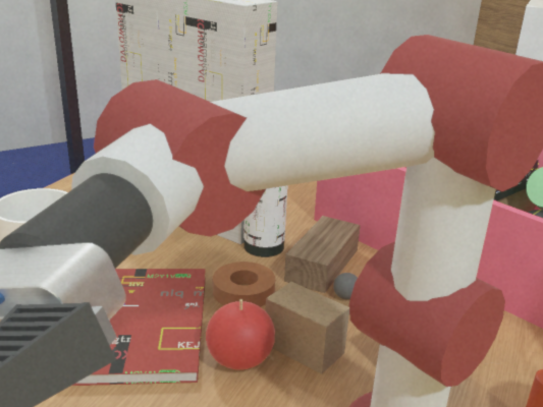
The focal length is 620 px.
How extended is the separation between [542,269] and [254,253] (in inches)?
13.40

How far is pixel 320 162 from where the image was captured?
354 mm

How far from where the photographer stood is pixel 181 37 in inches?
29.29

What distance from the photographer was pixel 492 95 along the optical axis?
31.6 cm

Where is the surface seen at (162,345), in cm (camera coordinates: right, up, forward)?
(-10.4, -13.6, 59.6)

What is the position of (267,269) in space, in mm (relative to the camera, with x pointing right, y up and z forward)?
(-4, -76, 716)

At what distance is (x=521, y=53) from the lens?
2519mm

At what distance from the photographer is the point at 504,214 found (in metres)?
0.66

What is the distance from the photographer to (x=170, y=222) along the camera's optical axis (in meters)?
0.32

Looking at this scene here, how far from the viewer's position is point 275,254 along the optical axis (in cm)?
78.1

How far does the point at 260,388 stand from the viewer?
0.56 m

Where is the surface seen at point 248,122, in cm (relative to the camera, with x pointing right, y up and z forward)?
(-1.3, 4.6, 35.3)

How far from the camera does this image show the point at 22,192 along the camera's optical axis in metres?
0.73
